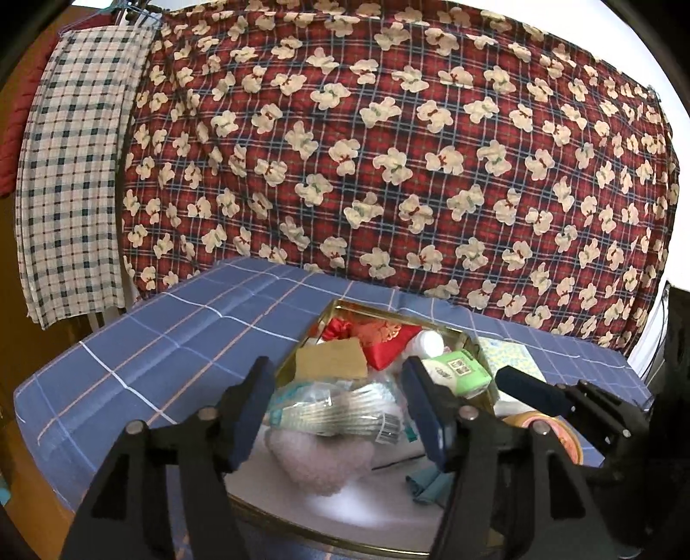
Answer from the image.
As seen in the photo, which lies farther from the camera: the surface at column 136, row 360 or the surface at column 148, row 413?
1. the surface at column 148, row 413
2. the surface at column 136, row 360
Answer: 2
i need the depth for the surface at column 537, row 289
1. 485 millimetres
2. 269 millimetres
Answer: 1
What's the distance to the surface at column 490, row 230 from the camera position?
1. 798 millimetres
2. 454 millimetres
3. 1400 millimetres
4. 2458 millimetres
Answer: 2
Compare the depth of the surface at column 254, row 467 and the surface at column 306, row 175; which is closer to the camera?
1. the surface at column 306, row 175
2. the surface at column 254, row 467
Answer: 2
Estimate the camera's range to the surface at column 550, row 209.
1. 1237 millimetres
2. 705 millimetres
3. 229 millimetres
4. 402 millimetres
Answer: 4
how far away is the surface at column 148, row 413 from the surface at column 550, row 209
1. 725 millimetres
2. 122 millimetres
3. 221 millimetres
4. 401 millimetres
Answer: 1
